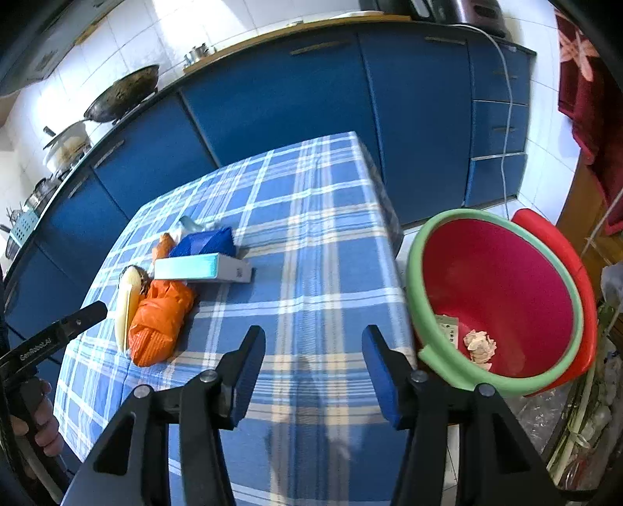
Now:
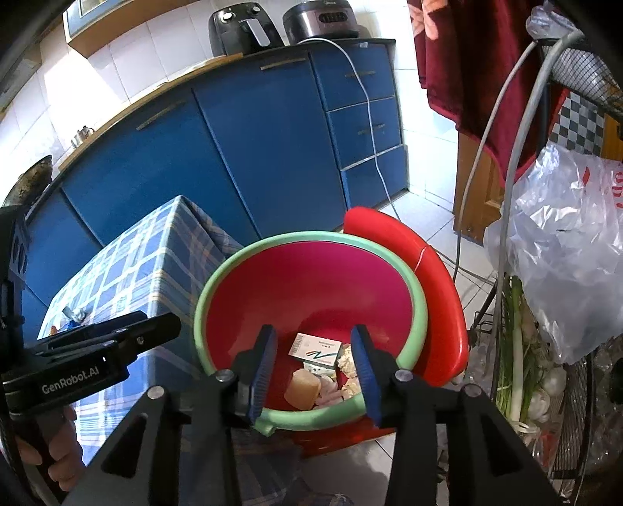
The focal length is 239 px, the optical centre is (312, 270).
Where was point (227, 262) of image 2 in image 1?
[437, 219]
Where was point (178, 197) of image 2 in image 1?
[352, 133]
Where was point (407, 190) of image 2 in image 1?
[515, 197]
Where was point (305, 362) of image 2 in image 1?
hidden
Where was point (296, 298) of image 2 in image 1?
[459, 273]
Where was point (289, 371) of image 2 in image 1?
hidden
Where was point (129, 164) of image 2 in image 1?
[274, 87]
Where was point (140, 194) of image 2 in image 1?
[279, 120]
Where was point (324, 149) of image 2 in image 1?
[463, 134]
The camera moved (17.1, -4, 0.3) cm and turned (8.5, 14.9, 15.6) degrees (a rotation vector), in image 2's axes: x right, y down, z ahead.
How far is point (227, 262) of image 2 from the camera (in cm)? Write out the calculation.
In image 1: (437, 219)
Lens distortion: too large to triangulate
Depth by eye ≈ 29.1 cm
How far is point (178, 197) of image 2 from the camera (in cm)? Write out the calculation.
In image 1: (352, 133)
Lens distortion: too large to triangulate
Depth by eye ≈ 39.2 cm
